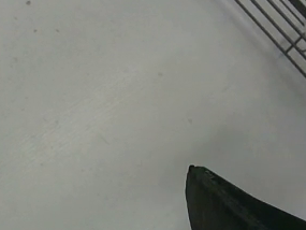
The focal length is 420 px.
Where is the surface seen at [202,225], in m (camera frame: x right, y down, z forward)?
(0.015, 0.034, 0.130)

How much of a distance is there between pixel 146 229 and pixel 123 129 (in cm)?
11.1

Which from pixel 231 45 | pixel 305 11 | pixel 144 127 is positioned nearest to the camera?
pixel 305 11

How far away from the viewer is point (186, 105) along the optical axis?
1.628ft

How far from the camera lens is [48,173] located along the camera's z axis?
0.43m

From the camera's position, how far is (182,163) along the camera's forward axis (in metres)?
0.48

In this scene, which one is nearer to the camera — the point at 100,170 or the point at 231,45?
the point at 100,170

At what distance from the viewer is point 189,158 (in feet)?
1.58

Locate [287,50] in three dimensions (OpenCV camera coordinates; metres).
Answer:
(0.163, -0.079, 0.547)

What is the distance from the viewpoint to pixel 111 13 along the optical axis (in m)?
0.49

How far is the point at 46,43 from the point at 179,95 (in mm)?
163

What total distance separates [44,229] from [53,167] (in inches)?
2.55

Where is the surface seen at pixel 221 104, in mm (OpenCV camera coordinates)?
(79, -11, 510)

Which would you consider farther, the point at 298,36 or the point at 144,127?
the point at 298,36

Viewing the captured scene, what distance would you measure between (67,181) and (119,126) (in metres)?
0.08

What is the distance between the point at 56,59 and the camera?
1.516 ft

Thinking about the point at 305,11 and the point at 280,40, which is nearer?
the point at 305,11

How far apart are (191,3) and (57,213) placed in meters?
0.30

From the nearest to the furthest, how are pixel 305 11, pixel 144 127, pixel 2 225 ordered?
pixel 2 225
pixel 305 11
pixel 144 127

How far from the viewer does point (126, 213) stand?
44.6 cm

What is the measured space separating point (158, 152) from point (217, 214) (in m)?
0.36

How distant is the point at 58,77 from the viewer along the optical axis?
1.502ft

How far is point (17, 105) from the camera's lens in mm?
437
